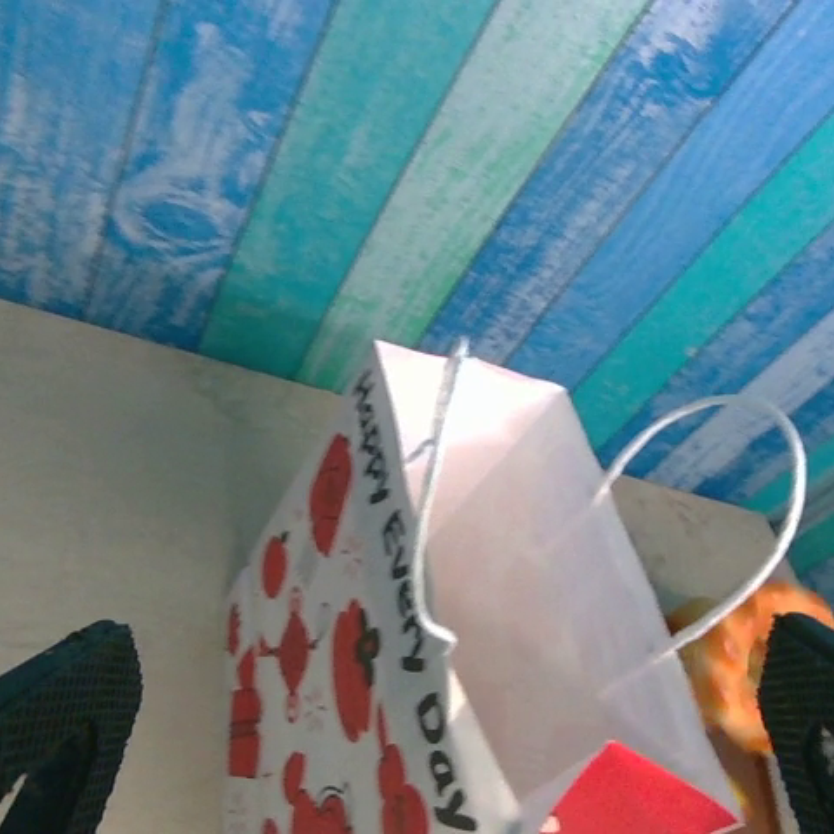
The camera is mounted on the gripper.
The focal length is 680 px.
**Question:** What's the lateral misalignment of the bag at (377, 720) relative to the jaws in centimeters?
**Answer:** Left 2.6 cm

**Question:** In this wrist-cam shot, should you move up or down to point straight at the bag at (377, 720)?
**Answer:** Down

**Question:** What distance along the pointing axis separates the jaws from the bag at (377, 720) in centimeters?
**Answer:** 10.5 cm

